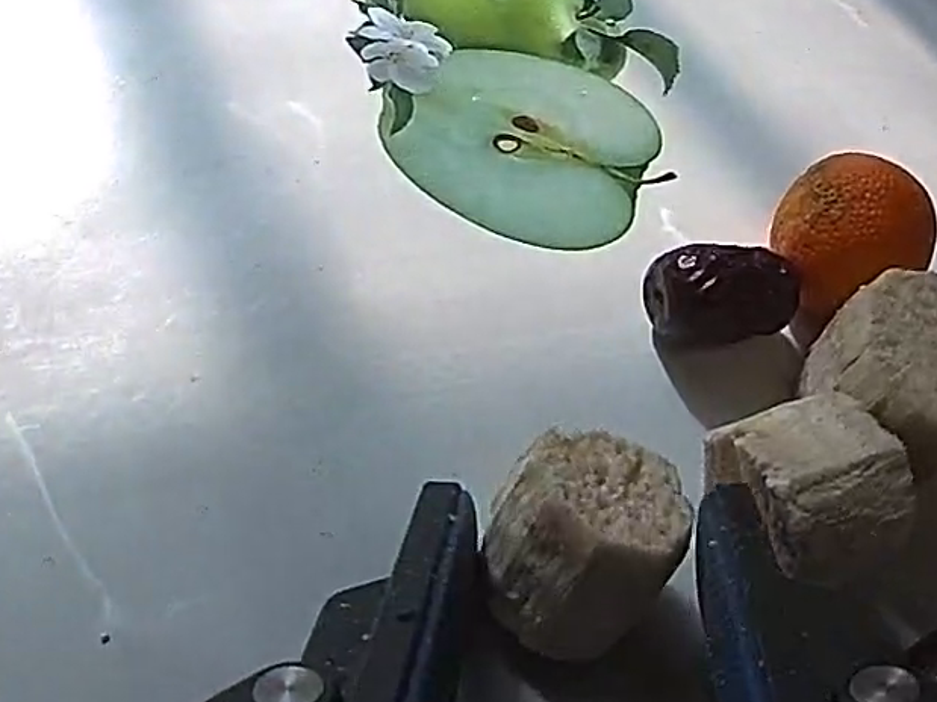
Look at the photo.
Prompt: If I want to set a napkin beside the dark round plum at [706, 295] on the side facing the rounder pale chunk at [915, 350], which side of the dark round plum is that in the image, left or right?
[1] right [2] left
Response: [1]

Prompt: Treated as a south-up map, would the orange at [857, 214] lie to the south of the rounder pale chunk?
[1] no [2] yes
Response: [2]

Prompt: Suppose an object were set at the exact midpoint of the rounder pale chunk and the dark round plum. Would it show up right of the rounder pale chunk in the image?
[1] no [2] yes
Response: [1]

